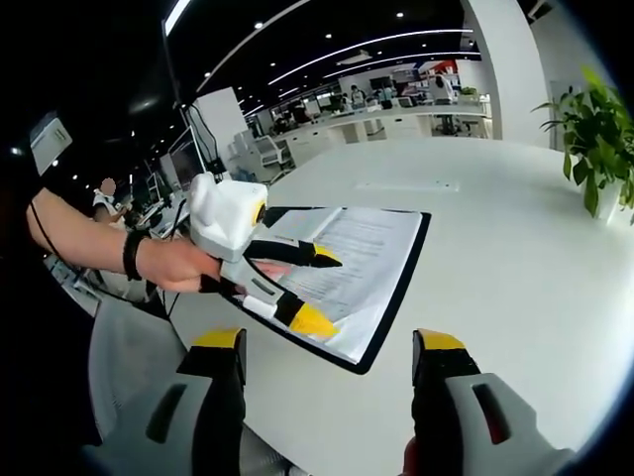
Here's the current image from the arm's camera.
Depth check: which is nearer the camera, the spot at pixel (442, 149) or the spot at pixel (418, 115)?
Answer: spot at pixel (442, 149)
What's the as-the-crow-flies distance from the spot at pixel (418, 115) to the spot at pixel (238, 358) (inches)?
Answer: 98.8
Estimate how far from the lens the spot at pixel (297, 383) is. I need it in inches.
Answer: 8.0
